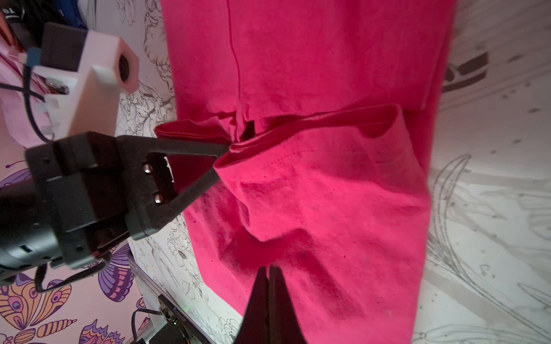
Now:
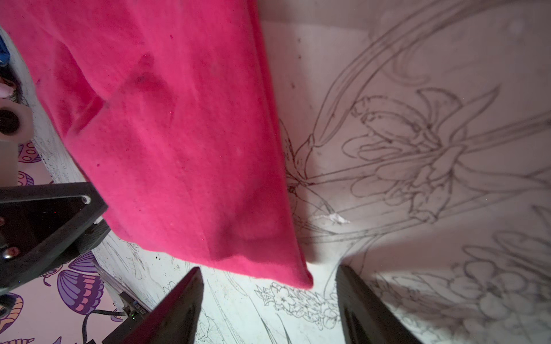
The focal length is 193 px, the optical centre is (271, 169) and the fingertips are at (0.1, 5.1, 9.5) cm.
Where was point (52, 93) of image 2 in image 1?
[214, 221]
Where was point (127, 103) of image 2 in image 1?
[294, 273]
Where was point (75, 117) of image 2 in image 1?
[226, 241]
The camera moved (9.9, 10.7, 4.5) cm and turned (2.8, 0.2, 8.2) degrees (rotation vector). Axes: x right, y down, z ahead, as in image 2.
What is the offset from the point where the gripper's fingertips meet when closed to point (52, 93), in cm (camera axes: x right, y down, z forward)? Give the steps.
Same point in image 1: (214, 221)
Lens distortion: small
Corrected for the turn = (214, 221) rotated by (-2.8, -0.2, -8.2) degrees = (221, 239)
Shift in x = 221 − 52 = 169 px
Pixels from centre = 221 − 271 = -50 px
Depth = (focal length × move right − pixels from centre × move ahead) / shift = (193 × 9.9 − (-50) × 4.5) / 169 = (1910.7 − (-225)) / 169 = 2135.7 / 169 = 12.6 cm
Right of the camera ≈ -14.3 cm
Down from the camera ≈ -4.6 cm
From the fingertips = (right, down, depth) − fingertips = (-14.3, -4.6, 12.6) − (0.1, 5.1, 9.5) = (-14.4, -9.7, 3.1) cm
Would closing now pinch that exact spot? no
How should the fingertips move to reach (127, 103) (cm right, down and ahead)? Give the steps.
Same point in image 1: (294, 273)
Lens distortion: small
Corrected for the turn = (294, 273) rotated by (-2.8, -0.2, -8.2) degrees = (310, 281)
Shift in x = 310 − 127 = 183 px
Pixels from centre = 310 − 271 = 39 px
Depth = (focal length × move right − pixels from centre × move ahead) / shift = (193 × 9.9 − 39 × 4.5) / 183 = (1910.7 − 175.5) / 183 = 1735.2 / 183 = 9.5 cm
Right of the camera ≈ -7.0 cm
Down from the camera ≈ -3.0 cm
From the fingertips = (right, down, depth) − fingertips = (-7.0, -3.0, 9.5) − (0.1, 5.1, 9.5) = (-7.1, -8.1, 0.0) cm
Would closing now pinch that exact spot? no
